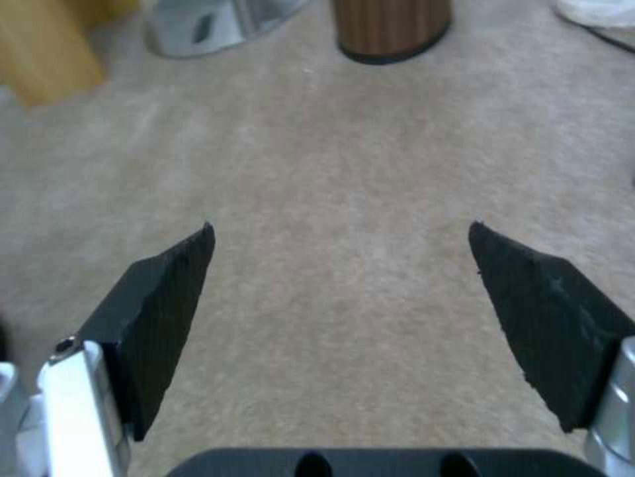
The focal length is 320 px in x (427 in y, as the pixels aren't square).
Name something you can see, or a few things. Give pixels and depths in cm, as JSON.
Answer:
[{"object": "brown cylindrical bin", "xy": [390, 26], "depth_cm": 52.5}]

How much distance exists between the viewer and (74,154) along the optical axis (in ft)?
2.27

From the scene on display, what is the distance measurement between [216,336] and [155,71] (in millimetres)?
634

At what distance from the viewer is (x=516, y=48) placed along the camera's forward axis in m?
0.49

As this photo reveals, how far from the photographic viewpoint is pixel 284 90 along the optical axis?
60.4 centimetres

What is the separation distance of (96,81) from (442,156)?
0.86 metres

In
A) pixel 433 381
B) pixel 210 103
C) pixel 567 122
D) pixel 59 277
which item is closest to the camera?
pixel 433 381

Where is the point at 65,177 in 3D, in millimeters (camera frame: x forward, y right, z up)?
(653, -510, 87)

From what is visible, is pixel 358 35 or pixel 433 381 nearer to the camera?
pixel 433 381

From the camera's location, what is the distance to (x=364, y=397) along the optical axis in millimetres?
304

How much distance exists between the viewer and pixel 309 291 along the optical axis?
1.238 feet

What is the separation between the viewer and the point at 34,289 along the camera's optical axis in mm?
506

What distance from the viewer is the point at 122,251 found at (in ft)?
1.63

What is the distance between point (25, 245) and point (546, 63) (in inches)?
34.60

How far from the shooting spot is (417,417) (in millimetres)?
285

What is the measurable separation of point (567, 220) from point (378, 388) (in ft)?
0.80

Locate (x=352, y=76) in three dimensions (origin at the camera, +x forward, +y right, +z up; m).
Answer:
(0.570, 0.065, 0.211)

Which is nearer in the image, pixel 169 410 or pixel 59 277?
pixel 169 410
